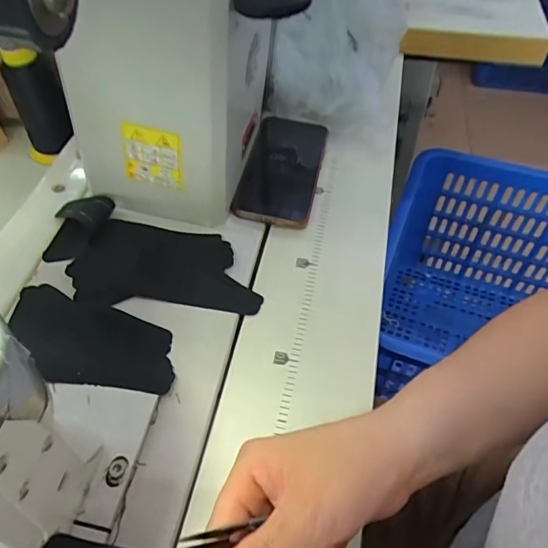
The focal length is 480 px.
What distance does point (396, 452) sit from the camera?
226 mm

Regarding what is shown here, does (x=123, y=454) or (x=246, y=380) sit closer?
(x=123, y=454)

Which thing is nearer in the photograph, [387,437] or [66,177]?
[387,437]

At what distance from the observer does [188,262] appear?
1.369 ft

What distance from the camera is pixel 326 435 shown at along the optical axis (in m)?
0.243

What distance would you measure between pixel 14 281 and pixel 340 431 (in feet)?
0.996

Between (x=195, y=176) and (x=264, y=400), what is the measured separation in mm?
194

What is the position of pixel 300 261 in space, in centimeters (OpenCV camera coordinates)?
(2.4, -1.1, 43.7)

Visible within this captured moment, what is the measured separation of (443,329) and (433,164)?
320mm

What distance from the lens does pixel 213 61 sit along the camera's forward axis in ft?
1.065

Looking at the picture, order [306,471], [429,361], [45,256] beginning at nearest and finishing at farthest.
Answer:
[306,471] < [45,256] < [429,361]

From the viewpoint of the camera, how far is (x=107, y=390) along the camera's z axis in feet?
1.121

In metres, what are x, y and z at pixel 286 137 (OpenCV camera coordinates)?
(0.015, -0.172, 0.600)

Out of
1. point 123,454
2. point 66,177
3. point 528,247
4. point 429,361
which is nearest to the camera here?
point 123,454

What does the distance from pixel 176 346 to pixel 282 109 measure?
310mm

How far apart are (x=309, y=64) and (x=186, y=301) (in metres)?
0.306

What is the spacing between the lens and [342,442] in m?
0.236

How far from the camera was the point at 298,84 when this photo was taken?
53.2cm

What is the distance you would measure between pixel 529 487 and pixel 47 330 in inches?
12.64

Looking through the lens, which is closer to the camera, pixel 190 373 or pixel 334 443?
pixel 334 443

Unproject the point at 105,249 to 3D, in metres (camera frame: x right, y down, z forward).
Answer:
(-0.143, -0.021, 0.406)

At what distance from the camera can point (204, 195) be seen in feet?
1.380

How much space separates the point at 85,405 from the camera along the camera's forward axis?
0.332m
